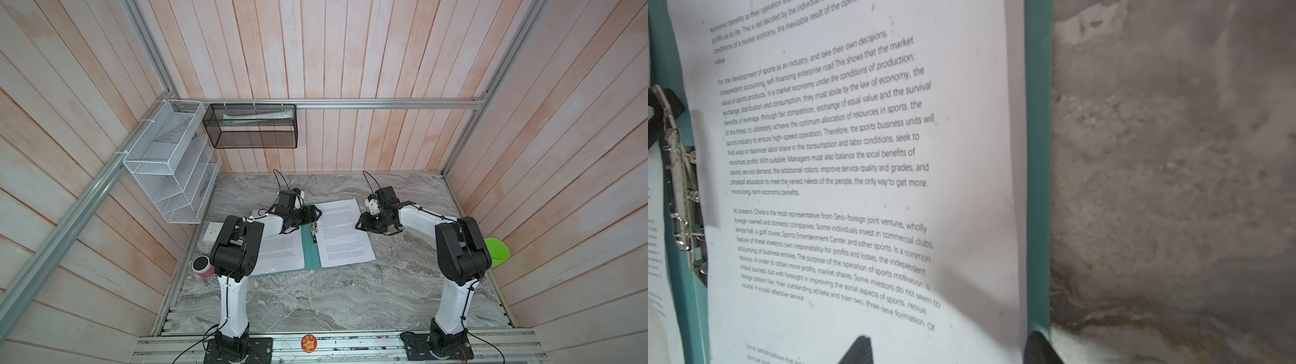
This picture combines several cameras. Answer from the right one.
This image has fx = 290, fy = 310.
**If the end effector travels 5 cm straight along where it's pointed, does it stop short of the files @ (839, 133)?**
yep

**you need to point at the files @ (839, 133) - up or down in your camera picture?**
The gripper should go up.

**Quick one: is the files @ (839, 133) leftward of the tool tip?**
yep

